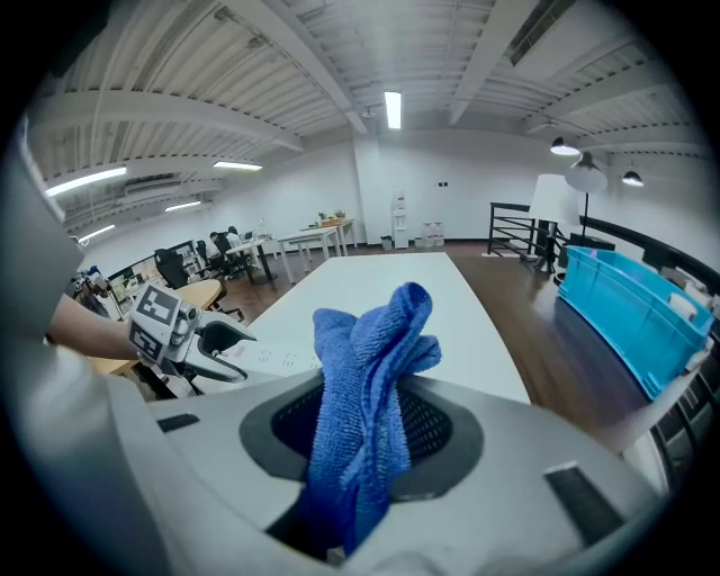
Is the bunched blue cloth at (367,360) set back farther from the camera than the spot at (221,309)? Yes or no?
no
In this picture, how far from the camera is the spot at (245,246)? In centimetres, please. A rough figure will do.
259cm
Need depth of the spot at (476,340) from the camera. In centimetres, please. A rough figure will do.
28cm
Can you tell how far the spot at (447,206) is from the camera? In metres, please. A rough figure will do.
3.41m
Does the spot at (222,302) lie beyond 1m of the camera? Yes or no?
yes
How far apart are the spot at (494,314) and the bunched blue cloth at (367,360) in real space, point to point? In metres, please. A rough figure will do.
0.40m
